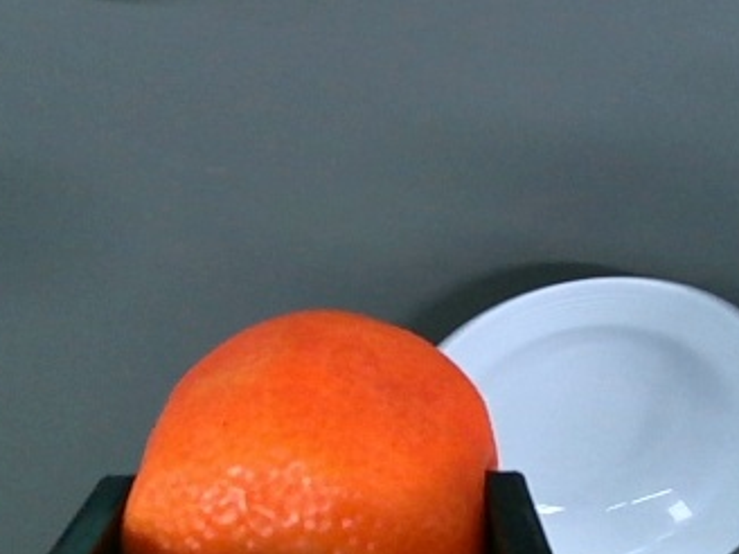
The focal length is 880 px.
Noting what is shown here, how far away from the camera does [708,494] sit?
20.21 inches

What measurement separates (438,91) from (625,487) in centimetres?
26.2

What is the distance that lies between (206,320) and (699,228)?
0.267 m

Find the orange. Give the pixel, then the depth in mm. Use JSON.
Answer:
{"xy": [300, 543], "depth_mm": 130}

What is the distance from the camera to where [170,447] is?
141 mm

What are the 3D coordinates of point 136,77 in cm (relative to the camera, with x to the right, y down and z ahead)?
(-11.3, -9.7, 41.8)

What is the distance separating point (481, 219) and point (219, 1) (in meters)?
0.170

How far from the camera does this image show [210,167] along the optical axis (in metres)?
0.439

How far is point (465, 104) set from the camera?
0.426 metres

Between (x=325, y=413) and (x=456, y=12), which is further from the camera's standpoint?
(x=456, y=12)

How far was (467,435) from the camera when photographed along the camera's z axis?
15.2cm

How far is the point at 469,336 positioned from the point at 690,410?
141mm

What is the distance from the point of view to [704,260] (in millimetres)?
464

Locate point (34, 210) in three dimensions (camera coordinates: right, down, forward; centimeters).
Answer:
(-17.3, -3.5, 44.8)

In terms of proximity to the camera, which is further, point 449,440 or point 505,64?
point 505,64

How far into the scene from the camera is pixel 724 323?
45.7 centimetres

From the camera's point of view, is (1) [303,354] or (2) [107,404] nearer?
(1) [303,354]

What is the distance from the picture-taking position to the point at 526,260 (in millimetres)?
463
